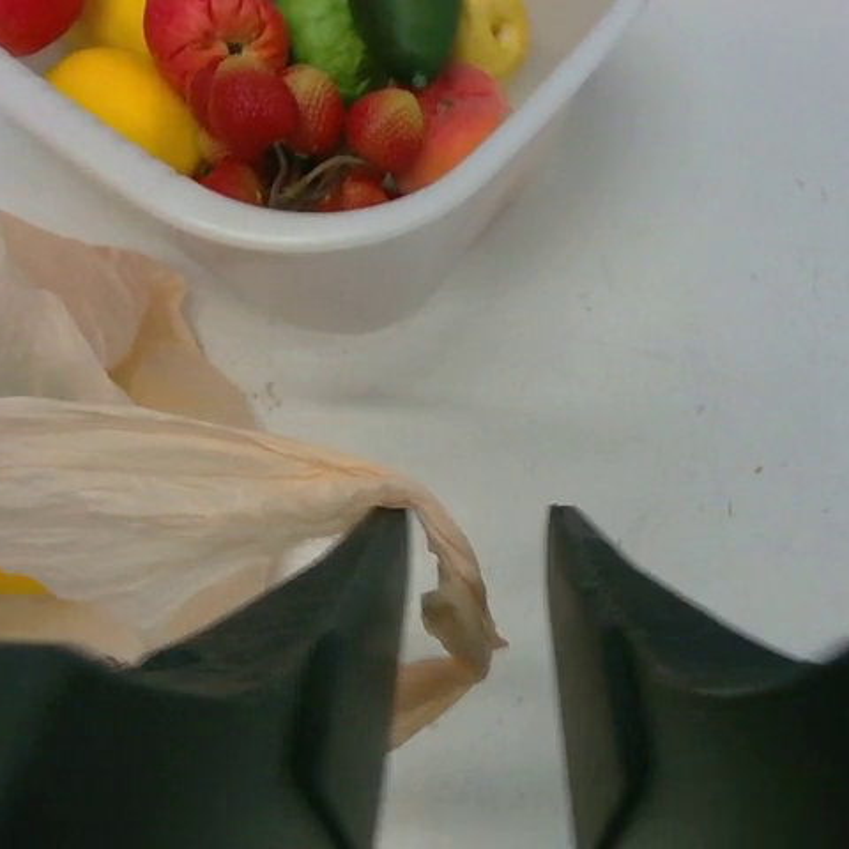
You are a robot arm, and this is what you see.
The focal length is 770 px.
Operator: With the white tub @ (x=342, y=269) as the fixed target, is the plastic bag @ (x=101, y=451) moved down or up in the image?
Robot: up
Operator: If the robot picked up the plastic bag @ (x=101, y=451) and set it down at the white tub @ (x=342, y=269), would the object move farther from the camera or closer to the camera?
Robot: farther
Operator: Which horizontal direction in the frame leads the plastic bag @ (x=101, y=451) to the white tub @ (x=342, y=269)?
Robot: right
